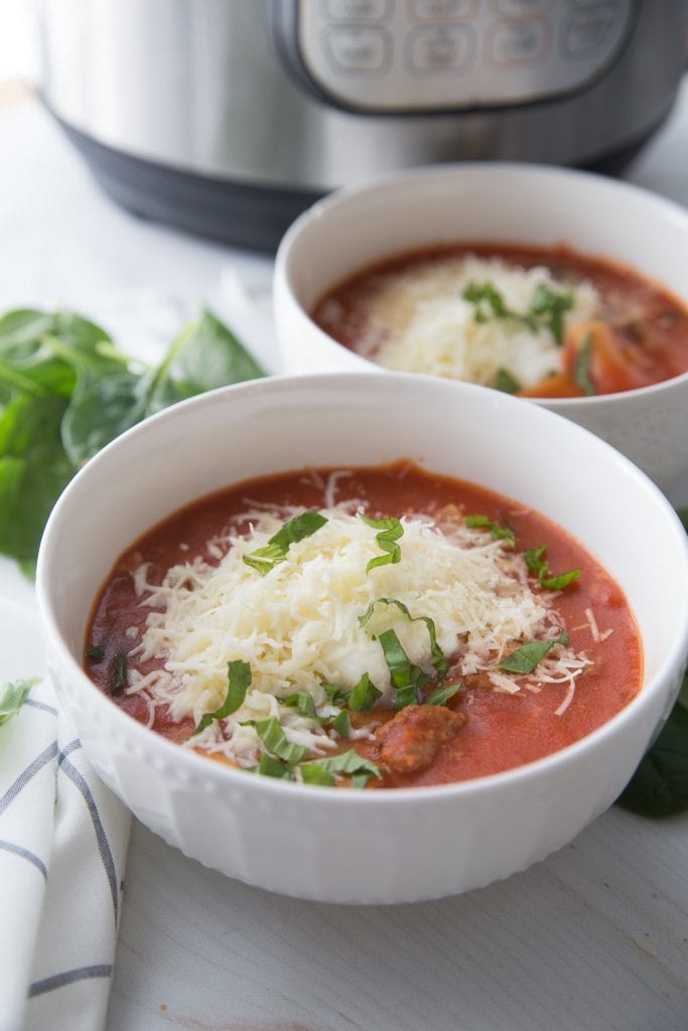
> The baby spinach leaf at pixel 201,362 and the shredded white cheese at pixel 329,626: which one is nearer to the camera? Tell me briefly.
The shredded white cheese is in front.
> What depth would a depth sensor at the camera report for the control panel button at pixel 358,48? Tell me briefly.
Its depth is about 56.9 centimeters.
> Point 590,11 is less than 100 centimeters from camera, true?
yes
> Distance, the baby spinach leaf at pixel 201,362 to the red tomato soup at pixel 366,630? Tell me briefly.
Somewhere around 14.9 centimeters.
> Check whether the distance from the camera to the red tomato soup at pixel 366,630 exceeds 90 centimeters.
no
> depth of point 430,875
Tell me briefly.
Somewhere near 39.9 centimeters.
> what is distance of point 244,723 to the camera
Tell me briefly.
42.0 centimeters, roughly.
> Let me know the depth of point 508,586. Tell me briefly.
About 46.1 centimeters.
